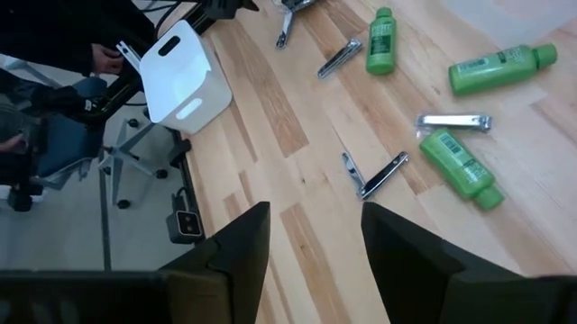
If the photo were flipped vertically, which side would the green tube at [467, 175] be on, left or right?
[A] right
[B] left
-> [A] right
Which way, left or right, would I slide the gripper in a photo edit to move it toward the green tube?
[A] left
[B] right
-> [B] right
